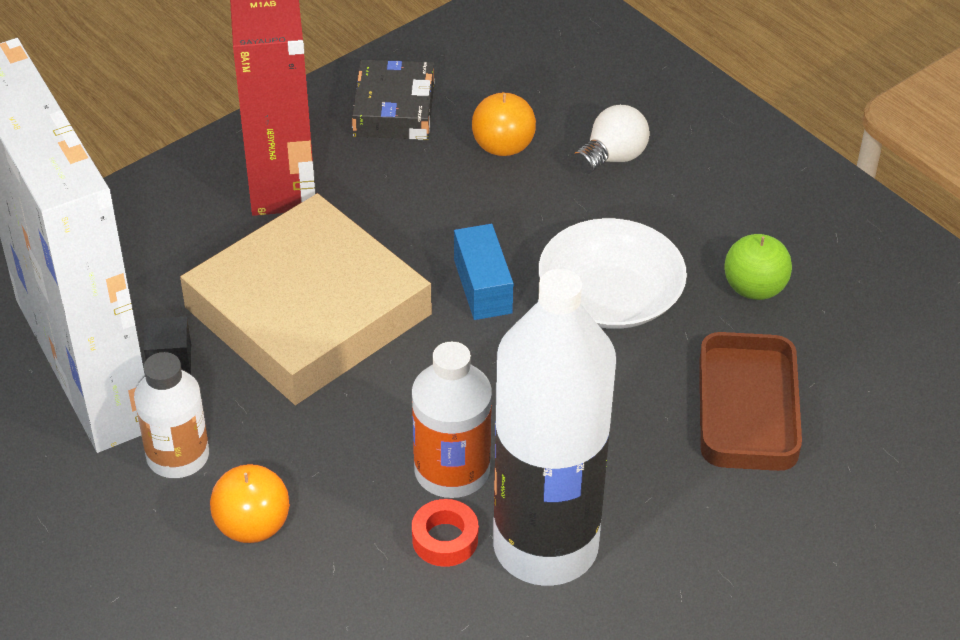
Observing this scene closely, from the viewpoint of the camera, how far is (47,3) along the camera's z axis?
342.1 centimetres

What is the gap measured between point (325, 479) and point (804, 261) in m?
0.513

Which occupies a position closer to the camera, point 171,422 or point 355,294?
point 171,422

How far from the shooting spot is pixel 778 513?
1.585m

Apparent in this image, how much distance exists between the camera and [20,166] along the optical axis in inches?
56.75

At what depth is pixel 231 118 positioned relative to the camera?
191.7cm

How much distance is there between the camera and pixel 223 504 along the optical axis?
1.524m

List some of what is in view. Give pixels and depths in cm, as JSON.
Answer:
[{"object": "box", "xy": [66, 254], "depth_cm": 144.9}, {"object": "bottle", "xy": [452, 424], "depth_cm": 152.1}]

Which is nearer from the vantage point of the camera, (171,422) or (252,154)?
(171,422)

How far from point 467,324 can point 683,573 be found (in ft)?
1.076

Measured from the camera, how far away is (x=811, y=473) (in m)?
1.614

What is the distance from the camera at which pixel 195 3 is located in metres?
3.425

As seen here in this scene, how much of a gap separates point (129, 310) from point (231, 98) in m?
1.770

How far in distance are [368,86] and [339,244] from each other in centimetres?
24.0

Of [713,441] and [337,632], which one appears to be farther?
[713,441]

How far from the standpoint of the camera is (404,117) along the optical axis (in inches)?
73.89

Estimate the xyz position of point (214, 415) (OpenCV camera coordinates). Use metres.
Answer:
(-0.233, 0.084, 1.652)

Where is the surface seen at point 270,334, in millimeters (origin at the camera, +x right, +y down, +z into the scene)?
(-185, 13, 1660)
